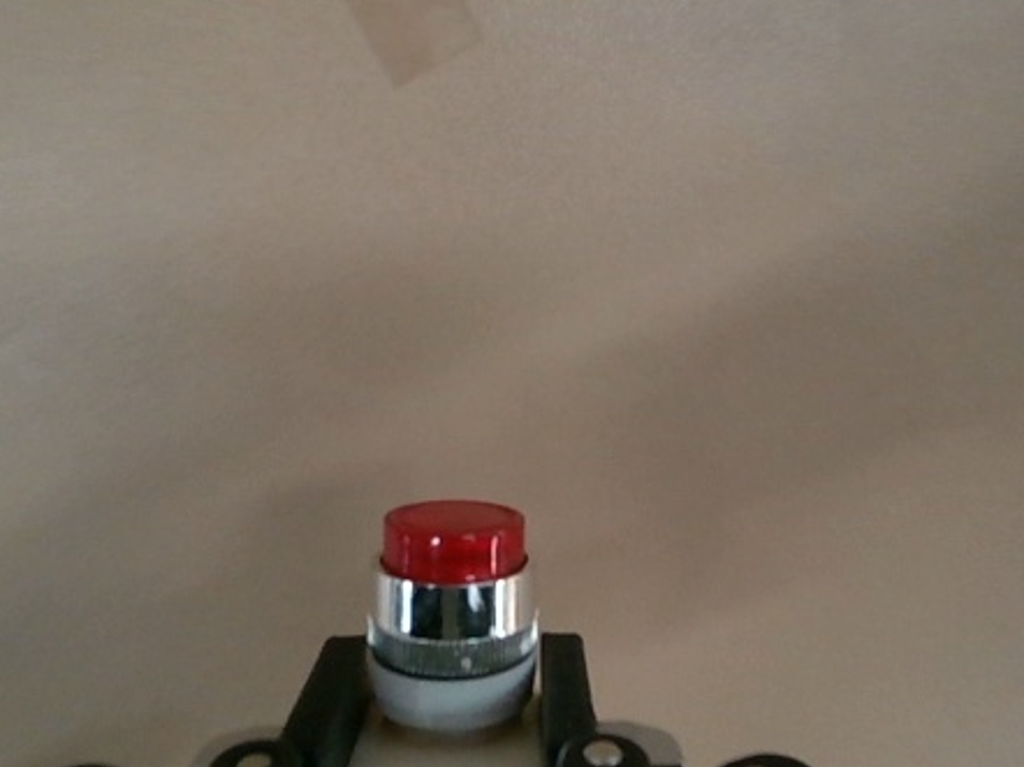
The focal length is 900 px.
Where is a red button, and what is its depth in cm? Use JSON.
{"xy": [439, 541], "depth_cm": 14.4}
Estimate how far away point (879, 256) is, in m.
0.222
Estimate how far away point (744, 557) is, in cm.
24.2
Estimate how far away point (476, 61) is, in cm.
20.5
